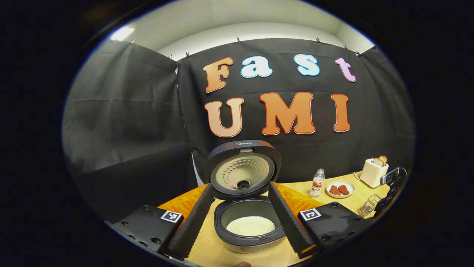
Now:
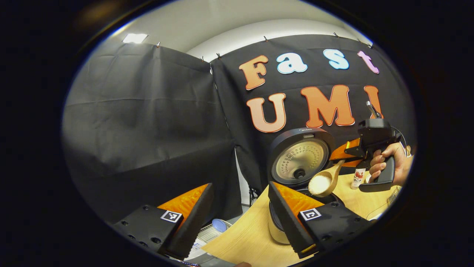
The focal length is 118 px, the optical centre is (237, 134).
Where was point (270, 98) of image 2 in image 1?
[228, 102]
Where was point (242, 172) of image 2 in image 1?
[200, 176]
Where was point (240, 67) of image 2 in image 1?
[204, 68]
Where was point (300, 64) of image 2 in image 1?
[265, 68]
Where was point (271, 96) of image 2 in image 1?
[229, 100]
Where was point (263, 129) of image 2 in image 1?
[219, 134]
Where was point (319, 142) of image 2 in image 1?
[261, 156]
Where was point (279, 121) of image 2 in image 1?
[235, 127]
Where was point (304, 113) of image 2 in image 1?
[261, 119]
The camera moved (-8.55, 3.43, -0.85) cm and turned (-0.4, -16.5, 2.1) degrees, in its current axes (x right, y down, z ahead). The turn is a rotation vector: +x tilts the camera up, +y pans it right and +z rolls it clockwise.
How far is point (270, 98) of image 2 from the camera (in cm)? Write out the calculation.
Same point in image 1: (228, 102)
Lens distortion: too large to triangulate
Estimated depth ≈ 82.4 cm
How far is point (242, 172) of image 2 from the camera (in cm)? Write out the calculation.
Same point in image 1: (200, 176)
Lens distortion: too large to triangulate
Estimated depth ≈ 116.1 cm
